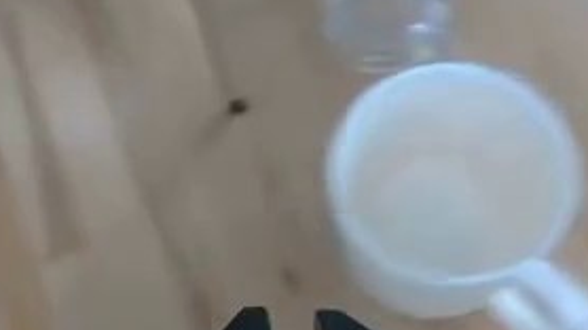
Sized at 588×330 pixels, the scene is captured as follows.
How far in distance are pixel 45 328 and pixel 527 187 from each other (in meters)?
0.363

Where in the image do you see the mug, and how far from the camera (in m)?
(453,189), 0.290 m

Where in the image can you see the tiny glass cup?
(383, 5)

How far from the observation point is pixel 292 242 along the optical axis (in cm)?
49.6

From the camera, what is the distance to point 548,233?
0.243 meters

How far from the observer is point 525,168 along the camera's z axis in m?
0.270

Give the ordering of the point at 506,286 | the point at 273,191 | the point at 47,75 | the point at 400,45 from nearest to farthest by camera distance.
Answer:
the point at 506,286 → the point at 400,45 → the point at 273,191 → the point at 47,75

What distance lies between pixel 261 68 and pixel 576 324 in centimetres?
36.1

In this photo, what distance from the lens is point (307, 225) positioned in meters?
0.500

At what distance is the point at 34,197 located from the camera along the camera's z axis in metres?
0.526

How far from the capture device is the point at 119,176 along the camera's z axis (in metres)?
0.527

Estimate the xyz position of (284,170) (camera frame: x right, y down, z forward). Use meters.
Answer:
(-0.008, 0.005, 0.519)

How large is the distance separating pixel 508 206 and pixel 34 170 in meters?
0.392

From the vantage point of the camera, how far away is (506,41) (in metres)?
0.379

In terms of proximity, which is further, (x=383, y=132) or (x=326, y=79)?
(x=326, y=79)

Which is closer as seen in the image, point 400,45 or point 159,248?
point 400,45

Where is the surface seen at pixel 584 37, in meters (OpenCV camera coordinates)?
(0.150, -0.065, 0.375)

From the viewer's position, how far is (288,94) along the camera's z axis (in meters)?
0.544

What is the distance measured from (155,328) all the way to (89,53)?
0.241 metres
